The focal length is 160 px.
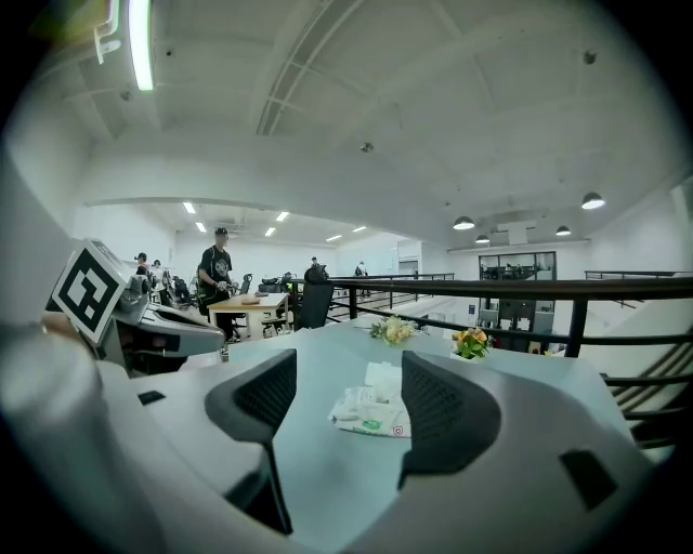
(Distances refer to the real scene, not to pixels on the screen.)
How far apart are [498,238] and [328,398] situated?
701.4 centimetres

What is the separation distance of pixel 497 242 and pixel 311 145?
21.587 feet

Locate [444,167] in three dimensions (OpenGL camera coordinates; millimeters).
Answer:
(2098, 2341, -2904)

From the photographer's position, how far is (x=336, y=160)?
2774mm

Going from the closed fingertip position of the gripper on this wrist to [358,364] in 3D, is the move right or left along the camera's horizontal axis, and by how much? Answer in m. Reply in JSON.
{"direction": "right", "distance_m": 0.042}

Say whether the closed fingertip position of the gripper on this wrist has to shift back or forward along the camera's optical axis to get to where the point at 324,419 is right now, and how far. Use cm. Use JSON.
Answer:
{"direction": "forward", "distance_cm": 16.7}

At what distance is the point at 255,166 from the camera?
2045 millimetres

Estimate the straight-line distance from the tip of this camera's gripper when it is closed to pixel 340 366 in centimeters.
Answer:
46.3

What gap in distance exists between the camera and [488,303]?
5.46 metres

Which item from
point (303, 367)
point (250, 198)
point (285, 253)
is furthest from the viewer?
point (285, 253)

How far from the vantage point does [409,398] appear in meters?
0.07

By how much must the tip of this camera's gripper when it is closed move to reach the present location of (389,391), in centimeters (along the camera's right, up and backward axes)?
(9.4, -19.8, -19.4)

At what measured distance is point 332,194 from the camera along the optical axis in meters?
2.87

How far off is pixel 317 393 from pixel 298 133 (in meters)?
3.45

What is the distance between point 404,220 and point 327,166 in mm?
2373

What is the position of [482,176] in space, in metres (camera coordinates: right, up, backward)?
(3.169, 2.302, -2.887)

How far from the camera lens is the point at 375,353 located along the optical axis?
1.902ft

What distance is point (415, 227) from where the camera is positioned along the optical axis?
14.318 feet

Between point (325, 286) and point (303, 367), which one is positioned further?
point (325, 286)

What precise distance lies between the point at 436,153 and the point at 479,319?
20.945 feet

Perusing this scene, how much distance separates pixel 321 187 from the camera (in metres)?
2.72

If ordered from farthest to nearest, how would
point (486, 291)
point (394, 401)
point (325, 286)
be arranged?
point (325, 286), point (486, 291), point (394, 401)

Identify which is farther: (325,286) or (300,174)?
(300,174)

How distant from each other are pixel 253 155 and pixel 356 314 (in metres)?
2.75

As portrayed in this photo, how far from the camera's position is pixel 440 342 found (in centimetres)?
62.3

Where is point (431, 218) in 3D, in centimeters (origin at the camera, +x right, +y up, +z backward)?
(266.0, 179.6, -477.7)

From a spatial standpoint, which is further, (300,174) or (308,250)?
(308,250)
